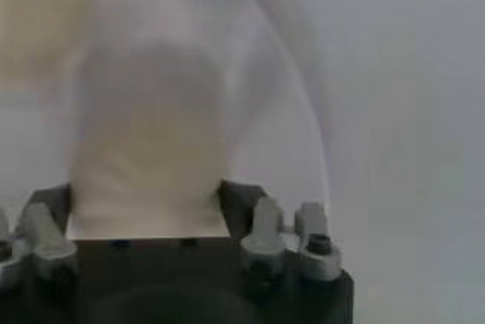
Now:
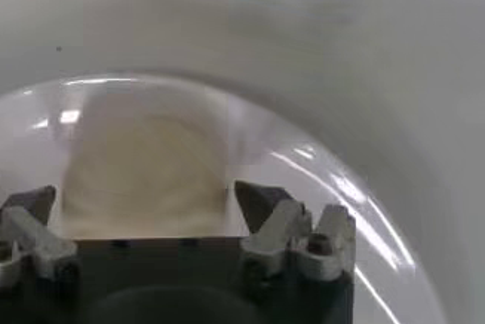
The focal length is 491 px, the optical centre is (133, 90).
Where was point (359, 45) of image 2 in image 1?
out of view
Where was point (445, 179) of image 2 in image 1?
out of view
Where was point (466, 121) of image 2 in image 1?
out of view
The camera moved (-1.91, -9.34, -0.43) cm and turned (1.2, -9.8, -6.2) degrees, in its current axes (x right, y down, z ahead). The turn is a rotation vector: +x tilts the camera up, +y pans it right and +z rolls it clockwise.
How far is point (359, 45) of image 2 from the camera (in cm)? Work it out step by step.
Same point in image 1: out of view, so can't triangulate
Depth ≈ 26.3 cm
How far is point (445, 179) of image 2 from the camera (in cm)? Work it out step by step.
Same point in image 1: out of view, so can't triangulate
Depth ≈ 25.5 cm
